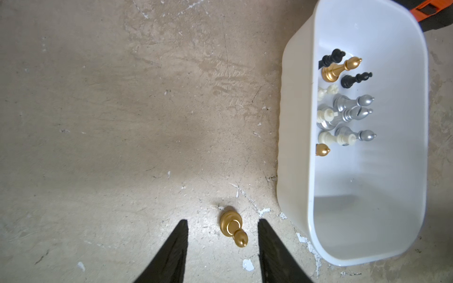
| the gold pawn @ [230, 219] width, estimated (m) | 0.021 |
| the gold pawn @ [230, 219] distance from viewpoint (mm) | 168 |
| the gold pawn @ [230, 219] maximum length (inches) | 1.4 |
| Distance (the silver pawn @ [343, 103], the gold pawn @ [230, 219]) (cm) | 20.3 |
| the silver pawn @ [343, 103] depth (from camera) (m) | 0.214 |
